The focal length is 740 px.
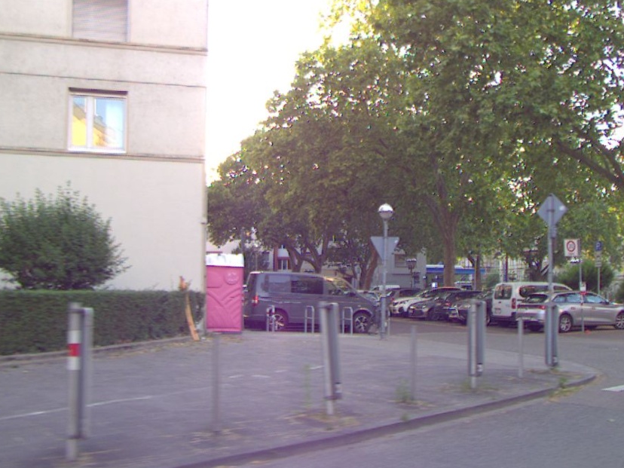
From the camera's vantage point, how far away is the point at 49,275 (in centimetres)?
1448

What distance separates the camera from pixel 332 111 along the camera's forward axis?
42161 mm

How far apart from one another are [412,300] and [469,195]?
9668 millimetres

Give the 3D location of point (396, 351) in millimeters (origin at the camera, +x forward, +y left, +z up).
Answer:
(13926, -1557, -2123)

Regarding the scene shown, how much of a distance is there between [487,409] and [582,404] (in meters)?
1.26

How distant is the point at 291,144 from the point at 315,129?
27.6 ft

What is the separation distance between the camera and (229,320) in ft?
71.1

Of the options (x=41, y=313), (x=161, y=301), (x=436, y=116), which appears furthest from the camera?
(x=436, y=116)

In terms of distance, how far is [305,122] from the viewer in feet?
132

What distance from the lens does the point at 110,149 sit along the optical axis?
67.4 feet

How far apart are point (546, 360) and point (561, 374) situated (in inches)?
63.3

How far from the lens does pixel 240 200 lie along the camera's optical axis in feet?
231

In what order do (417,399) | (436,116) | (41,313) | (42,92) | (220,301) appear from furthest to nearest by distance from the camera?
(436,116) > (220,301) > (42,92) > (41,313) > (417,399)

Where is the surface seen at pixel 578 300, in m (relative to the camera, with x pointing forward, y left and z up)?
(26.64, -9.34, -2.27)

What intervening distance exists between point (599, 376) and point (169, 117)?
1376cm

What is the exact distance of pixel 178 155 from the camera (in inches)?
829

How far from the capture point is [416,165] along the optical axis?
4377cm

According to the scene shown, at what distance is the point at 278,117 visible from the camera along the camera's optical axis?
40.7 metres

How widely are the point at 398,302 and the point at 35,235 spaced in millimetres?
27517

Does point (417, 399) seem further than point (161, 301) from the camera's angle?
No

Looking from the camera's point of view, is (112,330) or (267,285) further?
(267,285)

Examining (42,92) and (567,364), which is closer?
(567,364)

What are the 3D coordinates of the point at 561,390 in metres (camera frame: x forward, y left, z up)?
(9.99, -3.30, -2.01)
